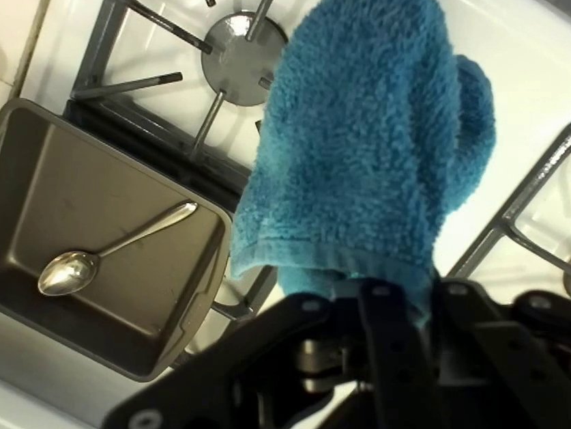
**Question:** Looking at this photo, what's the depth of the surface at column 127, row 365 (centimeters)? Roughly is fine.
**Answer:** Depth: 51 centimeters.

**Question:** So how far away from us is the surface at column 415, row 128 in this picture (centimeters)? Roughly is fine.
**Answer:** 14 centimeters, roughly.

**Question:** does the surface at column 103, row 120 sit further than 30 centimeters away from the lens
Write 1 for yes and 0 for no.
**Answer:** 1

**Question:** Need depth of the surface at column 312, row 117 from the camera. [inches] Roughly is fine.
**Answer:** Around 6 inches.

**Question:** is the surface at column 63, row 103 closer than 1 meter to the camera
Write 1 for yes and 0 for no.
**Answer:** 1

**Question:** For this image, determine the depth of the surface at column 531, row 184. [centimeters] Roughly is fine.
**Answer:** 44 centimeters from the camera.

